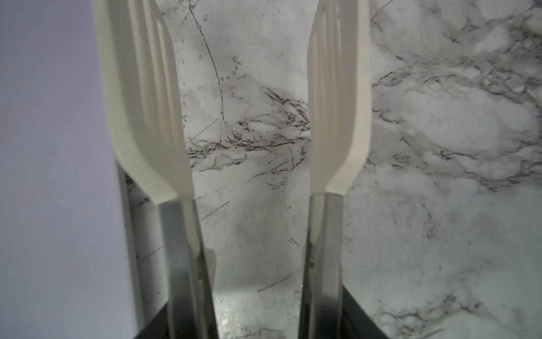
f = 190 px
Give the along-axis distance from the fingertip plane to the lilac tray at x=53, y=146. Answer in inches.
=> That'd be 1.9 in.
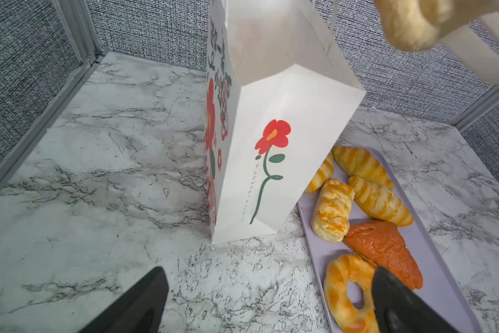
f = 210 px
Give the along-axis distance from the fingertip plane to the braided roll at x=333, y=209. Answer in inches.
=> That'd be 8.8 in.
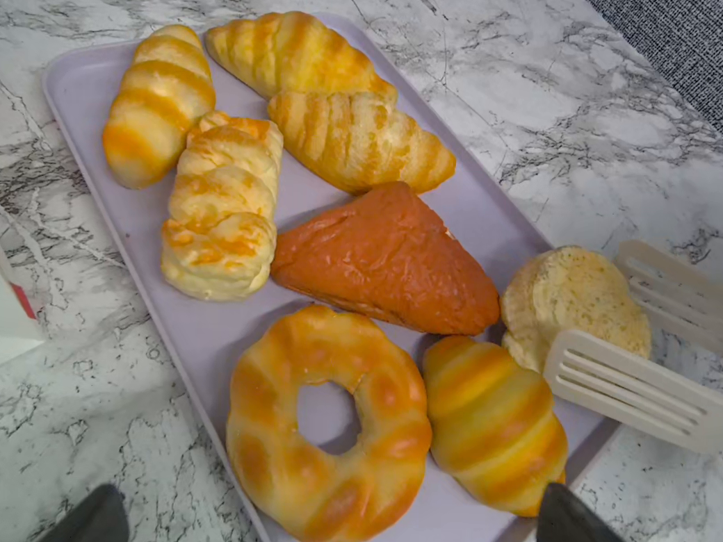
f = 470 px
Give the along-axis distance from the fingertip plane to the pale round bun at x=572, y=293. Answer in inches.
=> That'd be 6.6 in.
